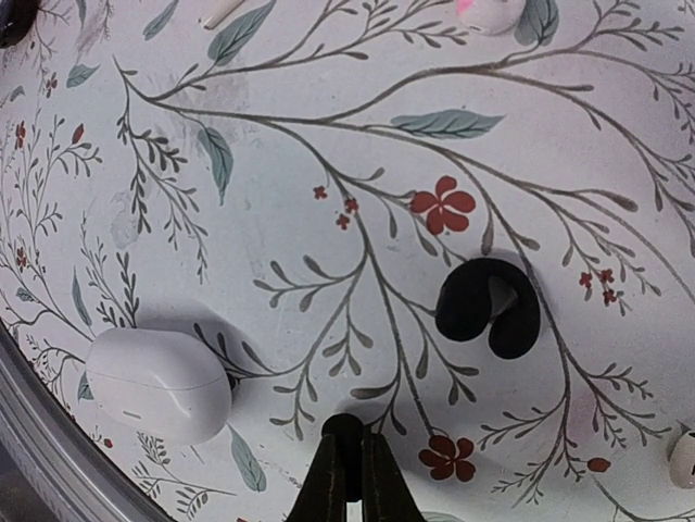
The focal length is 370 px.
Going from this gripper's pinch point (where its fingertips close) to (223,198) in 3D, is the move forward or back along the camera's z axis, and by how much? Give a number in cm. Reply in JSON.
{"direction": "forward", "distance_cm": 1.8}

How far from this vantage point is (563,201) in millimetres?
82

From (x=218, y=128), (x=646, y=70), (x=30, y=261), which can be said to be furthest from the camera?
(x=30, y=261)

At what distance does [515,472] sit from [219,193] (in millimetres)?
126

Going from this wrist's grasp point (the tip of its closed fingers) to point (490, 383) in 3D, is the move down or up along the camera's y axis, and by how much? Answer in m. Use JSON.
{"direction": "up", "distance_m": 0.019}

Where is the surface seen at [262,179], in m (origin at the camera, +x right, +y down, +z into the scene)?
(-0.026, -0.023, 0.107)

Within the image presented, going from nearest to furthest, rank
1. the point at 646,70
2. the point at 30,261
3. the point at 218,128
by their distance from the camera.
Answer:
the point at 646,70, the point at 218,128, the point at 30,261

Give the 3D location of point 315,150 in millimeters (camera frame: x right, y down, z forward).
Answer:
(-9, -30, 101)

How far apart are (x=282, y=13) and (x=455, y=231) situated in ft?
0.284

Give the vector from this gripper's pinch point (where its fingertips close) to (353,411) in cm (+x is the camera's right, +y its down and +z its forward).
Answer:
(0.0, -0.7, 1.1)

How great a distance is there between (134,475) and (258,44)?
0.203 meters

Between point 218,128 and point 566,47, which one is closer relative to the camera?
point 566,47

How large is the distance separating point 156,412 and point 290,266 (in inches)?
2.52

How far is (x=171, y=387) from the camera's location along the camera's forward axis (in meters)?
0.098

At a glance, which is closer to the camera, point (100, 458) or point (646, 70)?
point (646, 70)

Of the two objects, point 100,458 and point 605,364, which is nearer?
point 605,364

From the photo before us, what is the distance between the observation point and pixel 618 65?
73mm

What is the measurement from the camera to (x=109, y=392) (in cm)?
10.6

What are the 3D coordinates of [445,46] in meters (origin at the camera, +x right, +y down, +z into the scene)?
(0.026, -0.058, 0.087)

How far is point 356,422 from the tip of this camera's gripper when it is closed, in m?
0.008

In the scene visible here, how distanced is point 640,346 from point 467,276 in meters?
0.056

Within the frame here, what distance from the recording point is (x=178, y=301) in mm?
121

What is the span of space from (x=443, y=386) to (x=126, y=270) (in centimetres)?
12.3

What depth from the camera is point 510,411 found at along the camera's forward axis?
0.091 metres

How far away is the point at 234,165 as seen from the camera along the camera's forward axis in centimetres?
10.9

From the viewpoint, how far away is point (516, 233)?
0.285 feet

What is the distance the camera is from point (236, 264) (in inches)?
4.41
